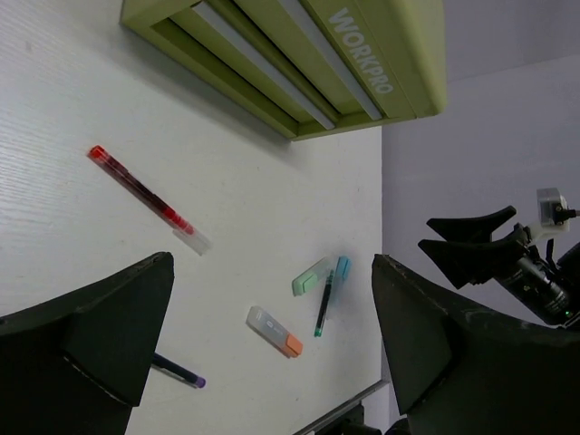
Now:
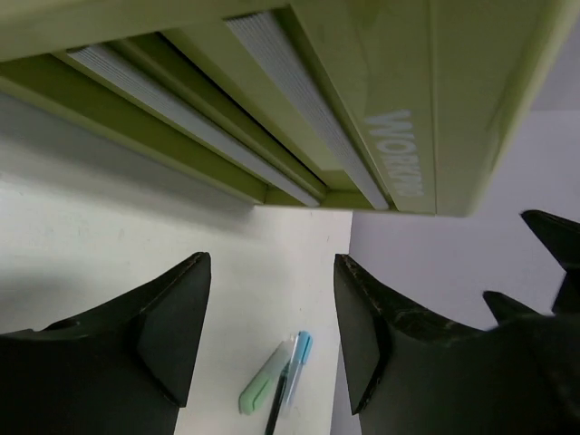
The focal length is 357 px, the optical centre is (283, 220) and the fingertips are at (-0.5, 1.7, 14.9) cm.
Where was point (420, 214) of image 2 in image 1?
[406, 119]
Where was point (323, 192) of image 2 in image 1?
[337, 117]
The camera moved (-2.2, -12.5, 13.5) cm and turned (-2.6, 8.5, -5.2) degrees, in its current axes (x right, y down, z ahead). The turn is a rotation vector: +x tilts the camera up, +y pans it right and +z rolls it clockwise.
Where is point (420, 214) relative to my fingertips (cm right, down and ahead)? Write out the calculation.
In image 1: (406, 119)
Lens distortion: small
With the camera's turn undone = (406, 119) rotated by (2.6, -8.5, 5.2) degrees = (359, 115)
Disparity in y = 115 − 214 = -99 px
Pixels from centre = 115 − 220 = -105 px
Depth = (focal length × move down − pixels from centre × move ahead) ÷ disparity = (357 × (-12.5) − (-105) × 13.5) ÷ (-99) = (-4462.5 − (-1417.5)) ÷ (-99) = -3045 ÷ (-99) = 30.8 cm
Right of the camera = (x − centre x) × depth ÷ focal length = (420 − 283) × 30.8 ÷ 357 = 11.8 cm
Down from the camera = (y − centre y) × depth ÷ focal length = (214 − 220) × 30.8 ÷ 357 = -0.5 cm
From the fingertips = (right, down, depth) − fingertips = (11.8, -0.5, 30.8) − (-0.5, 1.7, 14.9) = (12.3, -2.2, 15.9) cm
Is that point where the fingertips would close? no
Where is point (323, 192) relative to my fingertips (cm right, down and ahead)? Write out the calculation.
In image 1: (337, 117)
Lens distortion: small
With the camera's turn undone = (337, 117) rotated by (2.6, -8.5, 5.2) degrees = (294, 104)
Disparity in y = 104 − 192 = -88 px
Pixels from centre = 104 − 220 = -116 px
Depth = (focal length × move down − pixels from centre × move ahead) ÷ disparity = (357 × (-12.5) − (-116) × 13.5) ÷ (-88) = (-4462.5 − (-1566)) ÷ (-88) = -2896.5 ÷ (-88) = 32.9 cm
Right of the camera = (x − centre x) × depth ÷ focal length = (323 − 283) × 32.9 ÷ 357 = 3.7 cm
Down from the camera = (y − centre y) × depth ÷ focal length = (192 − 220) × 32.9 ÷ 357 = -2.6 cm
From the fingertips = (right, down, depth) − fingertips = (3.7, -2.6, 32.9) − (-0.5, 1.7, 14.9) = (4.2, -4.3, 18.0) cm
Is that point where the fingertips would close? no
